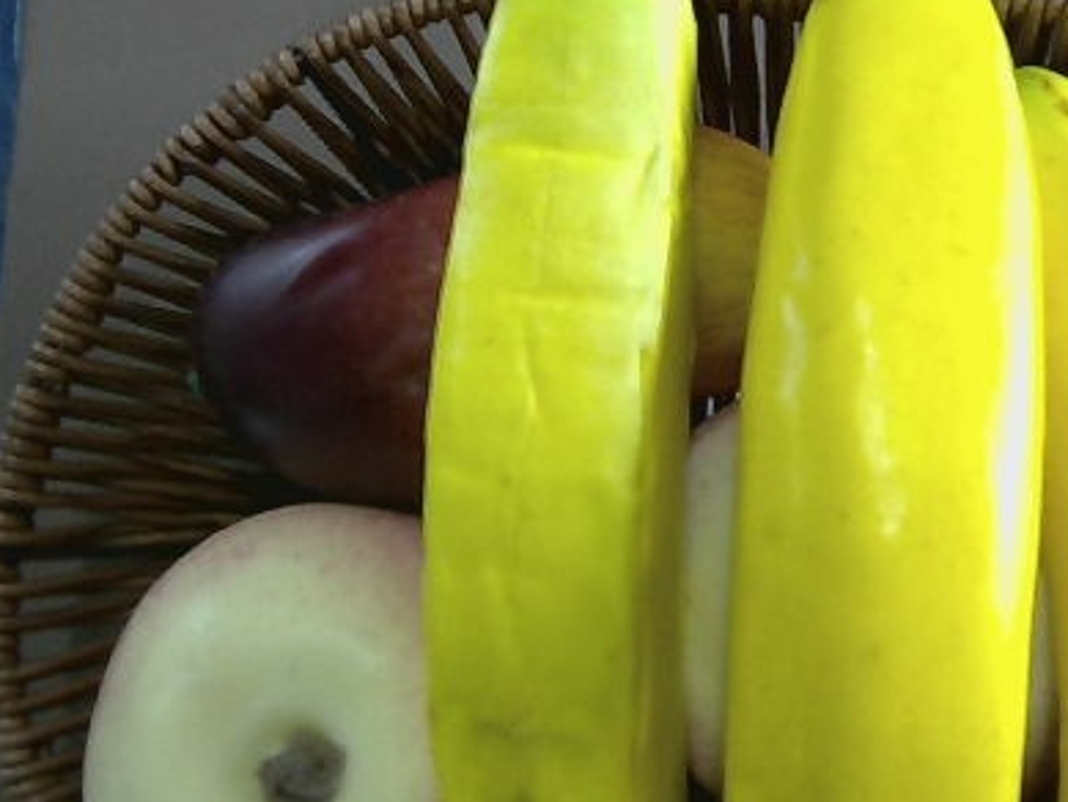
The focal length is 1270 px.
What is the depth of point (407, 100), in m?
0.252
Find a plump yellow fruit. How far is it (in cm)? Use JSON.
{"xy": [561, 350], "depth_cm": 17.7}
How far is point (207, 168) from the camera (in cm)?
24.4
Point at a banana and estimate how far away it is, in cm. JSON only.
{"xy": [890, 391], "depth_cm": 15.6}
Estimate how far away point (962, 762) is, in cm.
14.7
